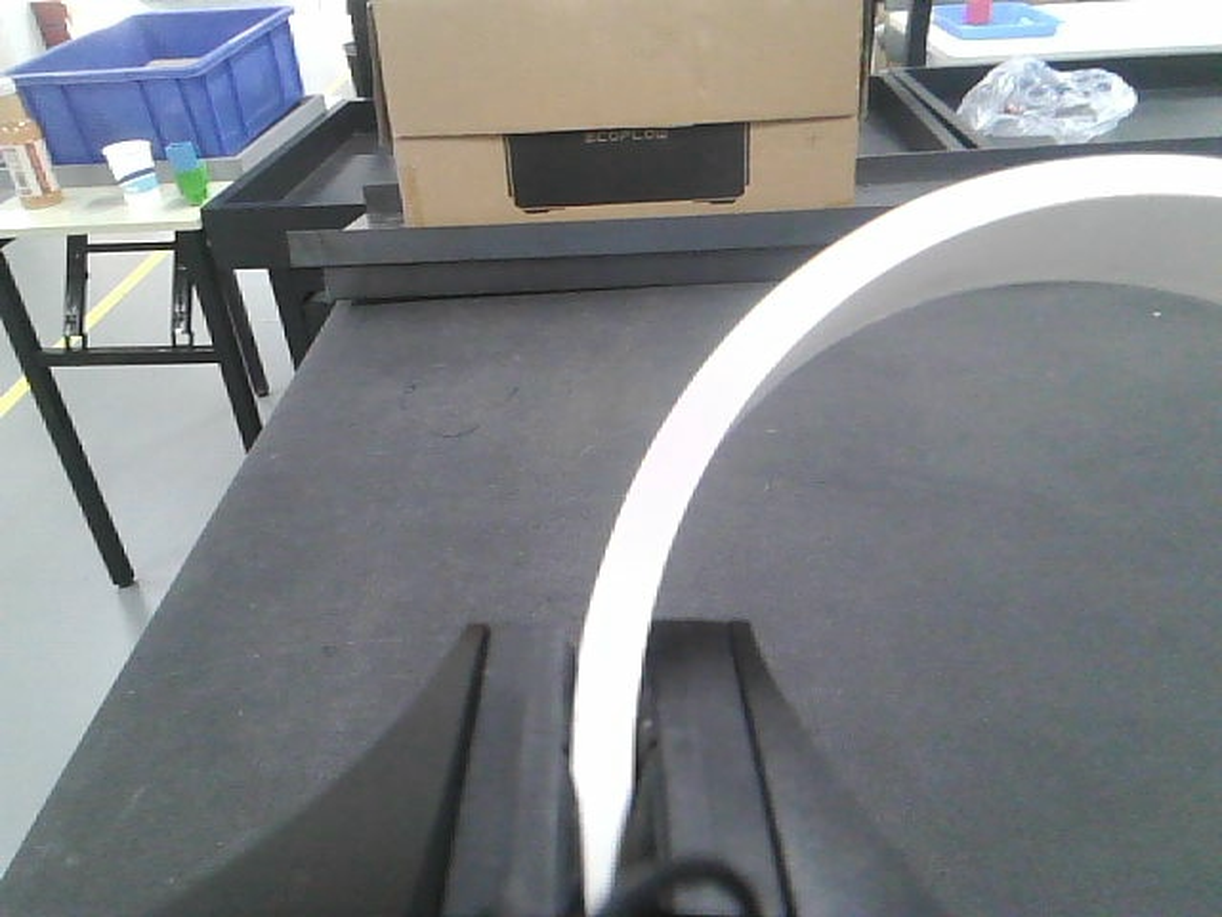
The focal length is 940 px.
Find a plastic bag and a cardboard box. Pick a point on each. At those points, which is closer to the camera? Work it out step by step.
Plastic bag: at (1024, 100), depth: about 169.4 cm
Cardboard box: at (537, 109), depth: about 95.1 cm
Comparison: 95.1 < 169.4
Closer: cardboard box
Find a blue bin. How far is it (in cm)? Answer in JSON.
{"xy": [205, 77], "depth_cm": 151.8}
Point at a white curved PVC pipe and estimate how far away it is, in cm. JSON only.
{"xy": [1135, 220], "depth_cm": 12.8}
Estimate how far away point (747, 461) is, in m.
0.725
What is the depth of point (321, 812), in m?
0.074
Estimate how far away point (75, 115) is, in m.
1.535
